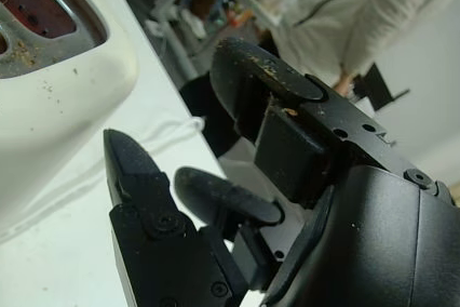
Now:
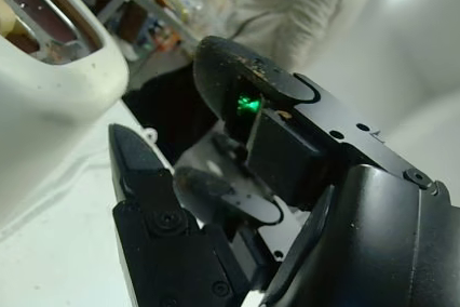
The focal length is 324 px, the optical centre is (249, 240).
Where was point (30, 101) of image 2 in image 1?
out of view
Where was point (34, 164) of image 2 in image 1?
out of view
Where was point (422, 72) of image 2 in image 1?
out of view
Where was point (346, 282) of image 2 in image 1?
on the gripper
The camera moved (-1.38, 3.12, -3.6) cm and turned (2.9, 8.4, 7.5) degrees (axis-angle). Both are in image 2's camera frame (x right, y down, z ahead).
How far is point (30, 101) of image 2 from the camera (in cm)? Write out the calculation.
Same point in image 1: out of view, so can't triangulate
Estimated depth ≈ 9.5 cm
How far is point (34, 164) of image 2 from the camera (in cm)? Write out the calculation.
Same point in image 1: out of view, so can't triangulate
Estimated depth ≈ 11.9 cm
